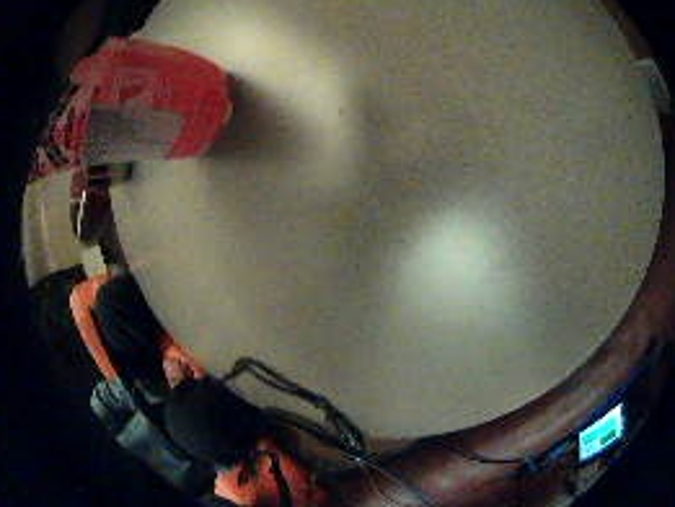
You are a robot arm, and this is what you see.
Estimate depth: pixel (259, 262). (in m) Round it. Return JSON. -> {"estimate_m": 0.12}
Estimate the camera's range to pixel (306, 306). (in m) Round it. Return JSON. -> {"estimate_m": 0.12}
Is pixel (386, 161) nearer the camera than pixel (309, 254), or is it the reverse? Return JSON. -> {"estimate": "pixel (386, 161)"}
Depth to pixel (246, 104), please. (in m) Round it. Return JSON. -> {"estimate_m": 0.09}
